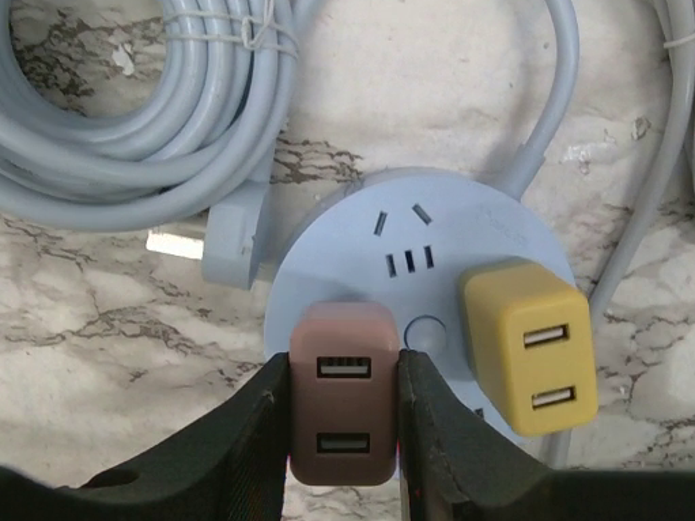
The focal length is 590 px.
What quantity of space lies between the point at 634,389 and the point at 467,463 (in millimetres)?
191

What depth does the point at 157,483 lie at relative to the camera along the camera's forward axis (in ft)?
0.23

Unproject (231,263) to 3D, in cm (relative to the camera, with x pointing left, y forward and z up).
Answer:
(3.5, 18.3, -0.1)

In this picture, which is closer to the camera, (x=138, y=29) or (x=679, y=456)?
(x=138, y=29)

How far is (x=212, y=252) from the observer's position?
7.17 inches

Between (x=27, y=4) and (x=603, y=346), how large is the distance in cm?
23.9

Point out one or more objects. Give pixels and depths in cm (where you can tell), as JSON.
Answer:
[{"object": "round blue socket hub", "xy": [412, 250], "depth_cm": 19.0}, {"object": "coiled blue cable", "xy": [65, 80]}, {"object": "brown two-port USB plug", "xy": [343, 427], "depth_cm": 13.1}, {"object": "yellow plug", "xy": [529, 344], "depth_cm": 15.2}]

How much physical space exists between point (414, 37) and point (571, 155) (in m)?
0.07

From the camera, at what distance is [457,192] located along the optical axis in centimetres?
18.7

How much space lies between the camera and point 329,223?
0.19 m

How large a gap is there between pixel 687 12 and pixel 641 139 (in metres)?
0.05

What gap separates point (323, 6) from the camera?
0.20 meters

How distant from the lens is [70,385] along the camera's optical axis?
0.22 meters

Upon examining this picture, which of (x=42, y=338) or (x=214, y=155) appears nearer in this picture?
(x=214, y=155)

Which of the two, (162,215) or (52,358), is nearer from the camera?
(162,215)

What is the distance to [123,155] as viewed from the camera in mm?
169

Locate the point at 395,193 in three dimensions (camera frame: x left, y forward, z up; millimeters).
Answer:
(-15, 187, 21)

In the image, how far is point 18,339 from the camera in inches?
8.67
